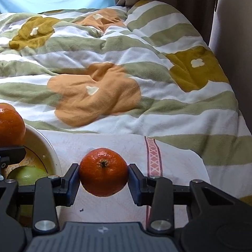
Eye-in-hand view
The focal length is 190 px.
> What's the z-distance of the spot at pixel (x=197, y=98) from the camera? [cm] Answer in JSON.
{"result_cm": 54}
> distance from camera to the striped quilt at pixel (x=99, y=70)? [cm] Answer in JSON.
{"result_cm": 62}
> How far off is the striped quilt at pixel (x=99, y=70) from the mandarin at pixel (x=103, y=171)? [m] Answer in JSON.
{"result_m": 0.55}
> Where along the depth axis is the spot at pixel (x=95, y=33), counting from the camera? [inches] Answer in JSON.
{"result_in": 30}
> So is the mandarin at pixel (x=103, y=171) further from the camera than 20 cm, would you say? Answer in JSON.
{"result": false}
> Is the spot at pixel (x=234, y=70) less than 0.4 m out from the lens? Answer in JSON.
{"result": false}
